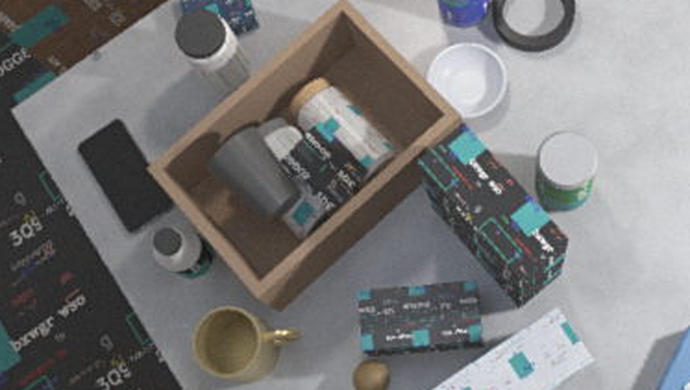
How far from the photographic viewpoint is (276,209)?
122.7 centimetres

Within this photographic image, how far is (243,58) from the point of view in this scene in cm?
136.4

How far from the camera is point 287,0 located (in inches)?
56.03

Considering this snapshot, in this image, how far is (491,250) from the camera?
1.110 m

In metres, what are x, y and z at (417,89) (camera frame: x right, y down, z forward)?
(0.082, -0.120, 1.264)

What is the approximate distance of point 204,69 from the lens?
51.89 inches

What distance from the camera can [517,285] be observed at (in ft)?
3.724

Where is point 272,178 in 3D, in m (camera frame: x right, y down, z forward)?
(-0.079, -0.019, 1.229)

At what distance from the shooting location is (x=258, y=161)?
123.0cm

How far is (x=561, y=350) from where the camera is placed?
3.693 ft

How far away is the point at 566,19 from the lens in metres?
1.337

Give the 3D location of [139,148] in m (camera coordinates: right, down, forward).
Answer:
(-0.257, -0.058, 1.399)
